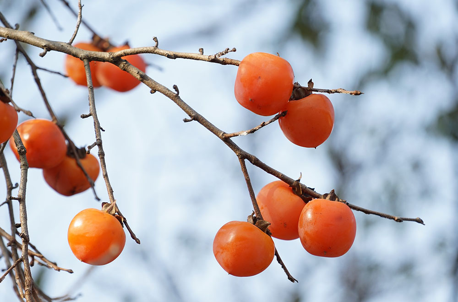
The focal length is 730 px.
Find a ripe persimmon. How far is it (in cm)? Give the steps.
Pixel: (264, 83)
Endpoints: (260, 115), (266, 53)
Size in pixels = √((266 - 260)² + (115 - 53)²) = 62 px
Actual size ≈ 6.4 cm
Distance from the camera = focal length · actual size / size in pixels = 730 · 6.4 / 62 = 75.4 cm
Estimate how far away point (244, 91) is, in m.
0.764
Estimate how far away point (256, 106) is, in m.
0.763
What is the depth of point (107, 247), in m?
0.721
